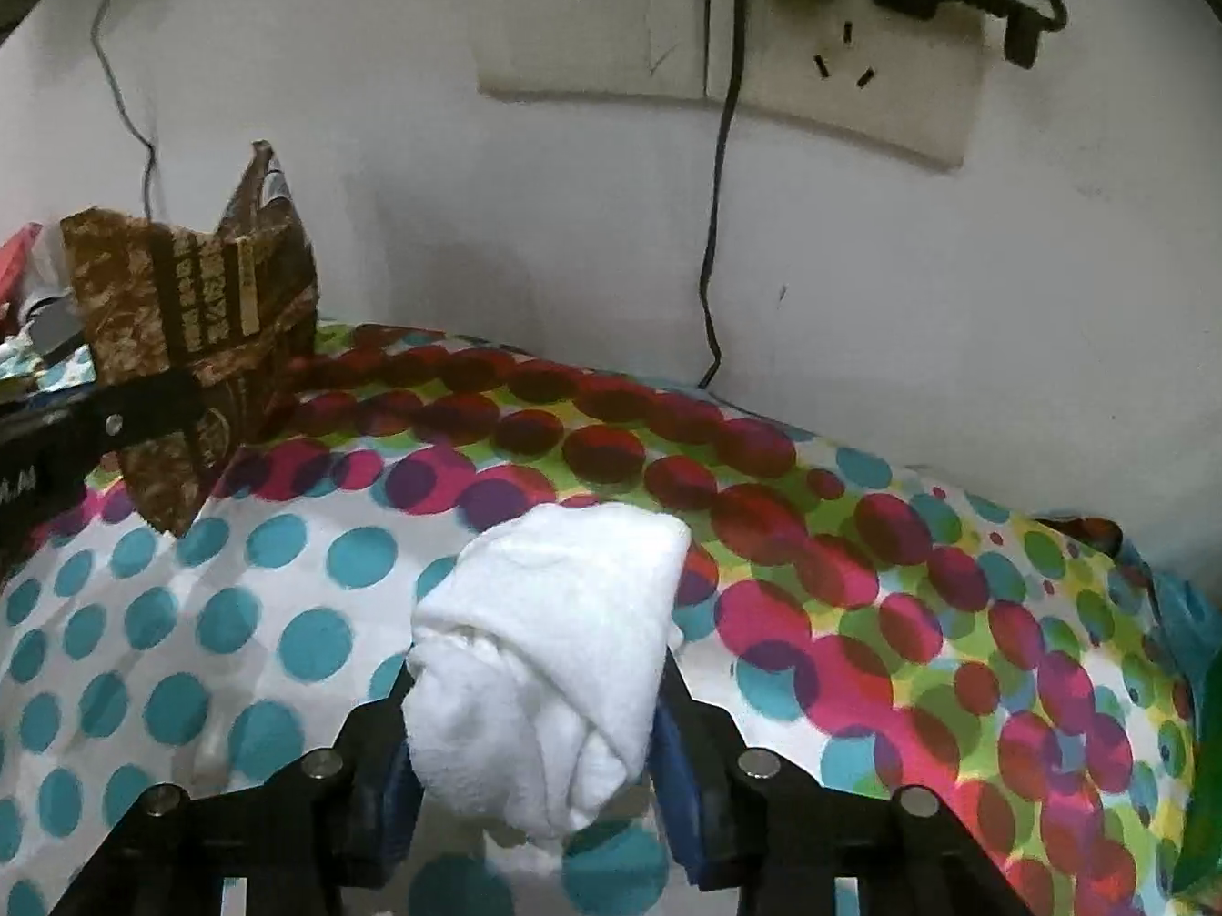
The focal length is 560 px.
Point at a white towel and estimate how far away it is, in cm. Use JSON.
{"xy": [538, 650], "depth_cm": 8.7}
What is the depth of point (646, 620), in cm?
9.7
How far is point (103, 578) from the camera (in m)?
0.17
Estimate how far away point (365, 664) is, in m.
0.15
